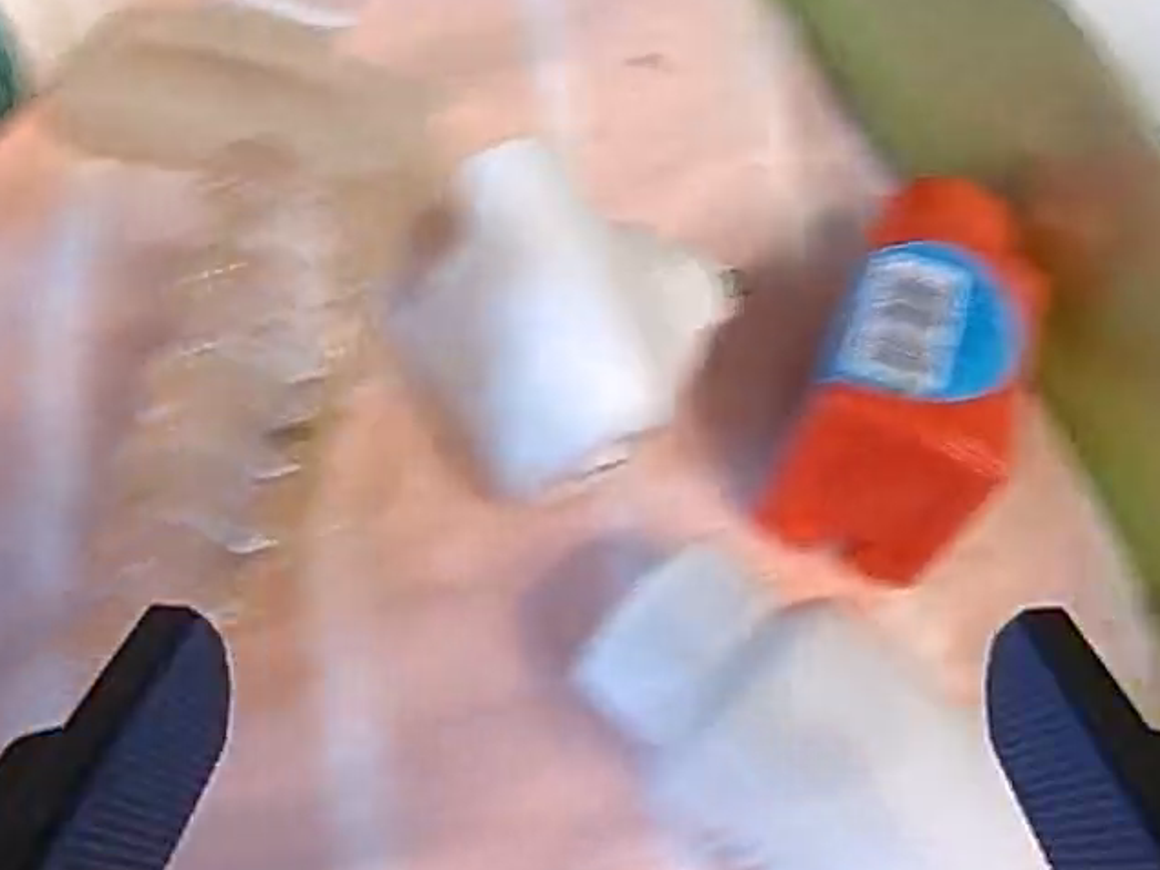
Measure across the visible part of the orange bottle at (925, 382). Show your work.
True size ≈ 3.4 cm
Opposite edges: (830, 343), (1017, 420)
Size in the image = √((1017 − 830)² + (420 − 343)²) = 202 px
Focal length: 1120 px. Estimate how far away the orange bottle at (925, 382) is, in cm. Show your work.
Distance = focal length × true size ÷ size in the image = 1120 × 3.4 ÷ 202 = 18.9 cm
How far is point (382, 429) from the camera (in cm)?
20.4
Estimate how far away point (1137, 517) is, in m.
0.22
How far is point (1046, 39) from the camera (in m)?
0.22
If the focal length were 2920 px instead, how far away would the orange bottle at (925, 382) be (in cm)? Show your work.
Distance = focal length × true size ÷ size in the image = 2920 × 3.4 ÷ 202 = 49.1 cm
